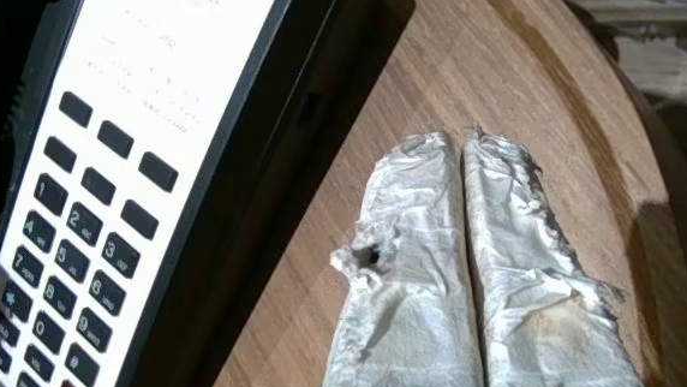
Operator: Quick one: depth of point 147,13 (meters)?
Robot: 0.25 meters or so.
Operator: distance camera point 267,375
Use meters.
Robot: Around 0.28 meters.
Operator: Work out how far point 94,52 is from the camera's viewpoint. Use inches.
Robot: Roughly 11 inches.
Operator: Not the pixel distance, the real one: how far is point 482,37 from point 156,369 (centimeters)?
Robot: Best guess: 15 centimeters.
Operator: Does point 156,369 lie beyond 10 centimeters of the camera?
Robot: Yes.
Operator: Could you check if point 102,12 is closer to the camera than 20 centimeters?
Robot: No.
